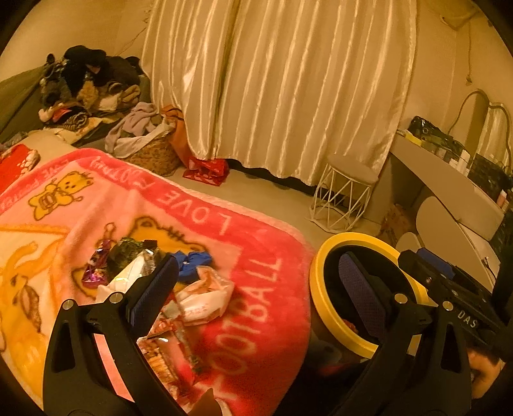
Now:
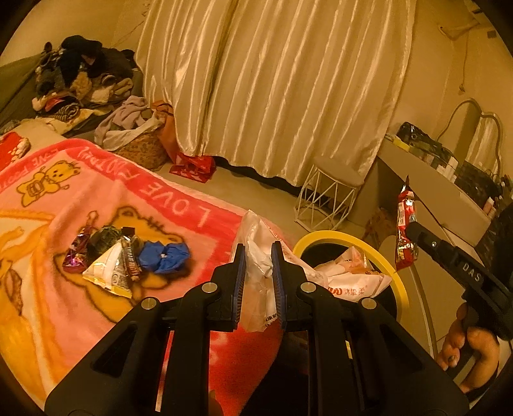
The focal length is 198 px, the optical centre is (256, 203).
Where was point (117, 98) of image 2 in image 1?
[126, 105]
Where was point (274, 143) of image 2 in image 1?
[287, 143]
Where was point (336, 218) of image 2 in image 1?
[351, 216]
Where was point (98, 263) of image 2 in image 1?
[120, 278]
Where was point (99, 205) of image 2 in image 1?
[115, 216]
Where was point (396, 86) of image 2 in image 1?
[404, 80]
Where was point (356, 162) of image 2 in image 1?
[369, 158]
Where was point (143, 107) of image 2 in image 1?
[152, 113]
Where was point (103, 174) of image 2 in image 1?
[117, 184]
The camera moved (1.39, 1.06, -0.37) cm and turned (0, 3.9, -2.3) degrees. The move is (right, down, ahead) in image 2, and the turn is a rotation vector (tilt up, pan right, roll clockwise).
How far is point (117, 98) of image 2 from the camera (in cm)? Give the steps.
In image 1: (126, 105)
Lens distortion: too large to triangulate
Depth ≈ 116.7 cm
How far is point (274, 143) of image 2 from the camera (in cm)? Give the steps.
In image 1: (287, 143)
Lens distortion: small
Corrected for the turn = (287, 143) rotated by (0, -3.9, 2.3) degrees = (276, 145)
Parallax in x = 276 - 274 = 2 px, too small to triangulate
Depth ≈ 134.6 cm
